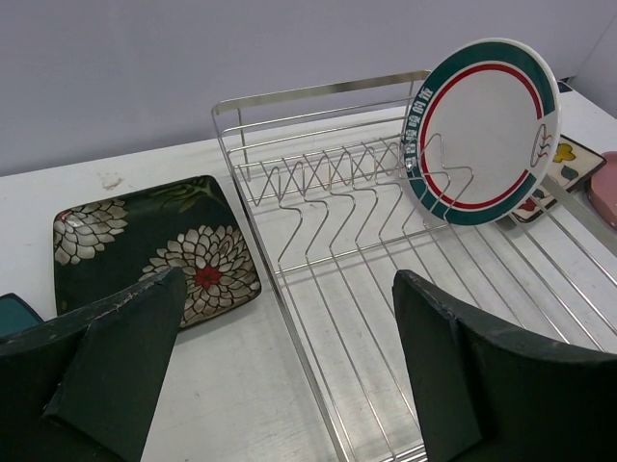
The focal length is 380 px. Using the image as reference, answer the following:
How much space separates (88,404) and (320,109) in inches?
22.90

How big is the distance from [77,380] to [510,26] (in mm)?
748

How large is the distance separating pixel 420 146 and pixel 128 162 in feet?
1.30

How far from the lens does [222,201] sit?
46.1 centimetres

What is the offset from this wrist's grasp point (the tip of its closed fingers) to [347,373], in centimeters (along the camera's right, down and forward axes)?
(5.0, 11.8, 21.4)

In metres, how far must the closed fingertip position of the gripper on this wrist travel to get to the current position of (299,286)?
0.27

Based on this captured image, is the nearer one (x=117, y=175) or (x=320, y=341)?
(x=320, y=341)

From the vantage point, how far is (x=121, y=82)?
18.31 inches

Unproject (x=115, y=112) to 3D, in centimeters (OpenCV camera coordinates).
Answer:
(-24.4, -16.1, 49.2)

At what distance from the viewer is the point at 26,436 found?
2.69 inches

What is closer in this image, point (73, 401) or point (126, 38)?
point (73, 401)

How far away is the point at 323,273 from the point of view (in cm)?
43.2

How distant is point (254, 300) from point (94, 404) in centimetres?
32.1

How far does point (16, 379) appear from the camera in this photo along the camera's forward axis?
0.06m

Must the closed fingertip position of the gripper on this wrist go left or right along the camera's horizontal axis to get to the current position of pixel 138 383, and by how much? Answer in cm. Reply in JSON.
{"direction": "left", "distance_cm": 4.2}

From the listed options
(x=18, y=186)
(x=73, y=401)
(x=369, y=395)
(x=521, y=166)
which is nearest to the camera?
(x=73, y=401)

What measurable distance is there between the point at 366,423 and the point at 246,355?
12.8cm

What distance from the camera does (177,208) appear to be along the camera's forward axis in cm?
46.2

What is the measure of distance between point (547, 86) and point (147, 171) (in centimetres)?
46.9

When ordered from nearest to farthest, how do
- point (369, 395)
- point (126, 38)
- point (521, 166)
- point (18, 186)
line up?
1. point (369, 395)
2. point (521, 166)
3. point (126, 38)
4. point (18, 186)

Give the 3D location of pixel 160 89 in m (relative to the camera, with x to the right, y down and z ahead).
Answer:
(-0.183, -0.190, 0.490)

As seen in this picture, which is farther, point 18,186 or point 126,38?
point 18,186

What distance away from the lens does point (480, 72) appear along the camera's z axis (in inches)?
15.93

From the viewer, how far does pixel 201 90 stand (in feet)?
1.68

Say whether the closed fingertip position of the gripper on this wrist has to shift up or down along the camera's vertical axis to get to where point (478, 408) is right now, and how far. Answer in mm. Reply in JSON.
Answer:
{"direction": "down", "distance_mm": 19}

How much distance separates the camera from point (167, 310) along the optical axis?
0.431ft

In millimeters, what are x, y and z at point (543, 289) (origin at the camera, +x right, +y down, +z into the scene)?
(281, 63, 435)
